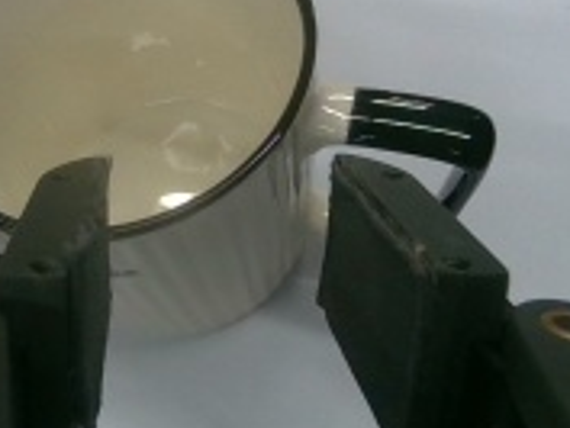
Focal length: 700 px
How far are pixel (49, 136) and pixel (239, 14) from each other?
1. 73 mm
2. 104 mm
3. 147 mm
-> 1
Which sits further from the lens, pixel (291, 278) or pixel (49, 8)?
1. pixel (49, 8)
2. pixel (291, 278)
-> 2
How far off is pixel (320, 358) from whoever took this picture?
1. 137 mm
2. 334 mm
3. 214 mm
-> 3
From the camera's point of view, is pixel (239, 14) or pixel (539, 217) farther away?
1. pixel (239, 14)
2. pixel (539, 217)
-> 2
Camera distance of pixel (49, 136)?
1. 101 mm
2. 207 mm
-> 2
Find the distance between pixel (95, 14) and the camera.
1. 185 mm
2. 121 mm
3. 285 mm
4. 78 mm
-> 1
